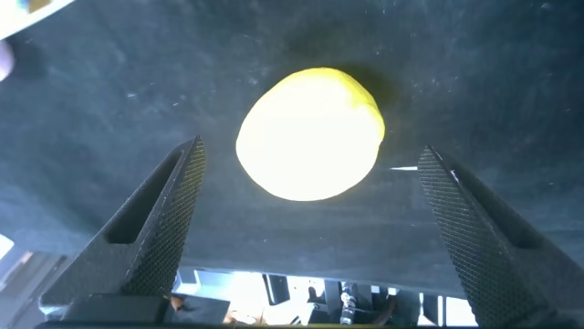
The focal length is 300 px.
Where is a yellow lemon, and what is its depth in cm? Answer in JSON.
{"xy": [313, 131], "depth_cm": 12.5}
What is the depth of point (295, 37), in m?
0.142
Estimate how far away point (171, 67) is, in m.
0.173
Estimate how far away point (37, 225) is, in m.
0.433
